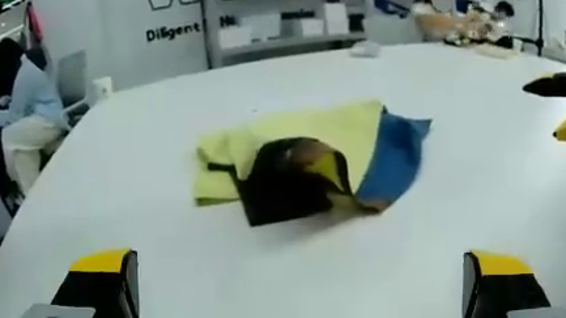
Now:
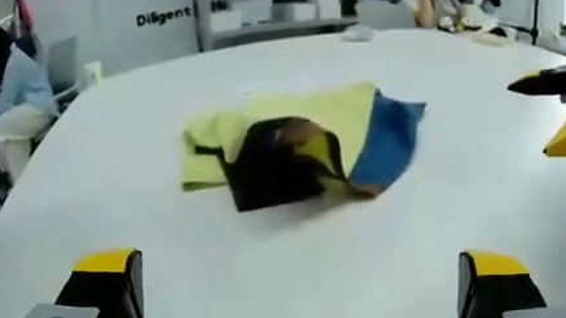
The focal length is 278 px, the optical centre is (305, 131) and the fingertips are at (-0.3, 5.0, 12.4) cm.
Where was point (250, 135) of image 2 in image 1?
[261, 154]
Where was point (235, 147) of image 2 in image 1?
[247, 165]
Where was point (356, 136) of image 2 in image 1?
[363, 154]
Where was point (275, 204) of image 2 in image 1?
[285, 219]
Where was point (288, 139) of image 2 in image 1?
[298, 158]
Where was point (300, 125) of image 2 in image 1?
[309, 144]
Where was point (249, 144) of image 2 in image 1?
[260, 163]
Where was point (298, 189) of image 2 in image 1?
[308, 205]
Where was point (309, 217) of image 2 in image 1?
[318, 231]
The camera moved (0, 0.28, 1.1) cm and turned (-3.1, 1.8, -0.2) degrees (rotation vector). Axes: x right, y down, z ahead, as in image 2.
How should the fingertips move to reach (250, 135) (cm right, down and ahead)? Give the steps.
Match in image 1: (261, 154)
Lens distortion: small
Without the rotation = (261, 154) rotated by (3.1, -1.8, 0.2) degrees = (252, 139)
Parallax in y = 139 - 135 = 4 px, too small to triangulate
Estimated depth ≈ 24.5 cm
Right of the camera = (x - centre x) × depth / focal length = (250 - 305) × 24.5 / 278 = -4.8 cm
Down from the camera = (y - centre y) × depth / focal length = (135 - 131) × 24.5 / 278 = 0.4 cm
Offset = (right, down, depth) - fingertips = (-4.8, 0.4, 24.5) - (-0.3, 5.0, 12.4) = (-4.5, -4.6, 12.1) cm
Between the fingers? no
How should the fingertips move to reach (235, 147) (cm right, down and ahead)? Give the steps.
Match in image 1: (247, 165)
Lens distortion: small
Without the rotation = (247, 165) rotated by (3.1, -1.8, 0.2) degrees = (238, 150)
Parallax in x = 238 - 235 = 3 px, too small to triangulate
Estimated depth ≈ 31.7 cm
Right of the camera = (x - centre x) × depth / focal length = (235 - 305) × 31.7 / 278 = -8.0 cm
Down from the camera = (y - centre y) × depth / focal length = (147 - 131) × 31.7 / 278 = 1.8 cm
Offset = (right, down, depth) - fingertips = (-8.0, 1.8, 31.7) - (-0.3, 5.0, 12.4) = (-7.7, -3.2, 19.3) cm
Between the fingers? no
